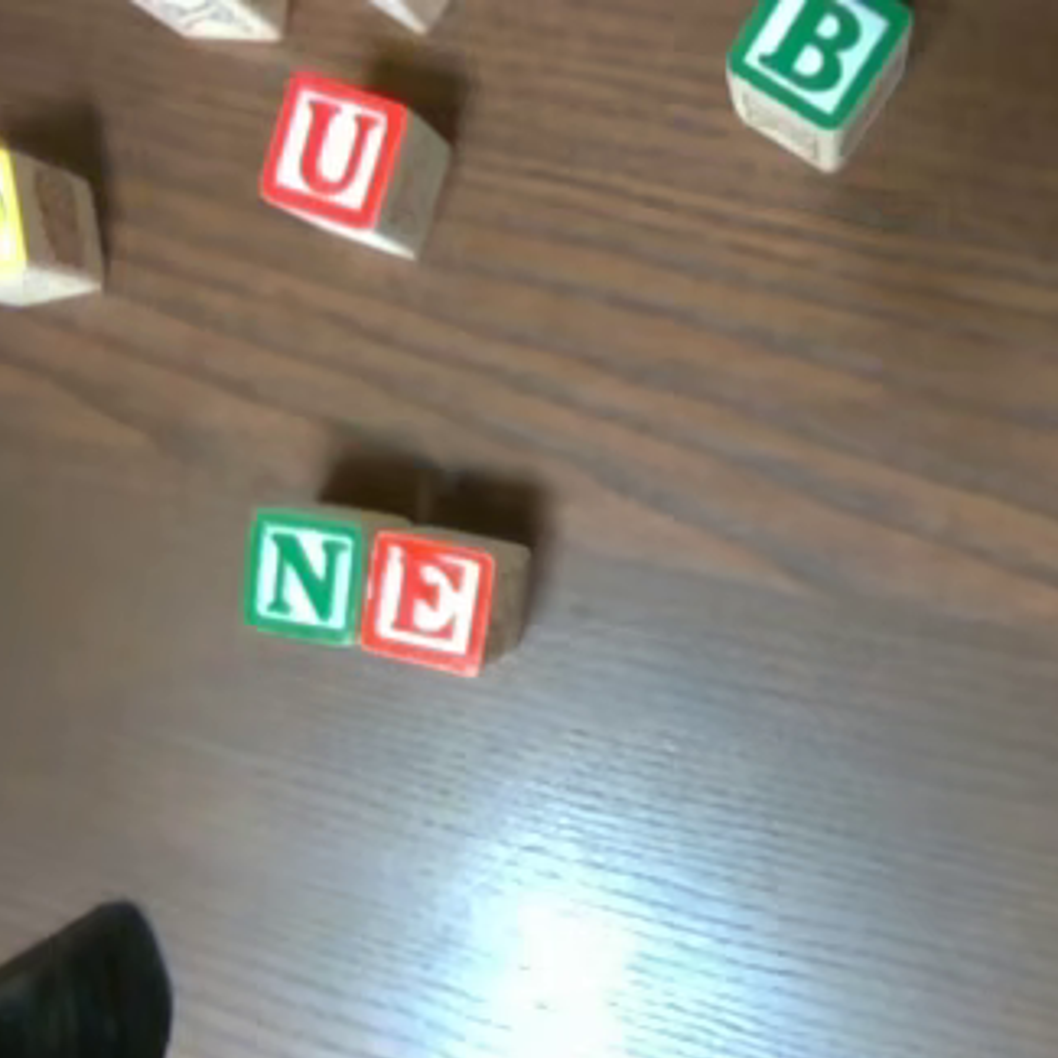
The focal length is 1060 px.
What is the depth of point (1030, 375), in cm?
25.1
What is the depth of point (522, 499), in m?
0.274
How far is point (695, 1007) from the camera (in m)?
0.278
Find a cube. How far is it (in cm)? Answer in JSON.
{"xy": [359, 161], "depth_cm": 24.2}
